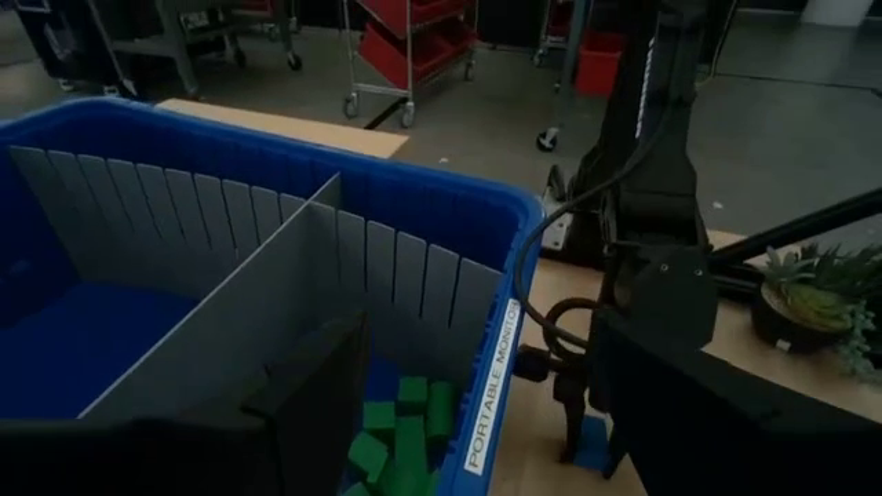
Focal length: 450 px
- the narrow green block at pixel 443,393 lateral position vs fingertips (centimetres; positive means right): -1.3
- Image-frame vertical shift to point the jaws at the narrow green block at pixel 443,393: down
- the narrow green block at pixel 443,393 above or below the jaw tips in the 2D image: below
